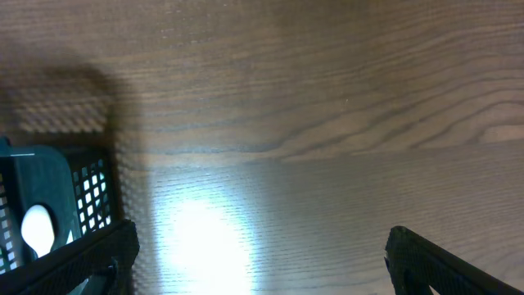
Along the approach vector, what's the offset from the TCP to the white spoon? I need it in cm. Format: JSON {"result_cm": 15.5}
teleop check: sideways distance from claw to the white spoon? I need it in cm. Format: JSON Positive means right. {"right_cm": -24.7}
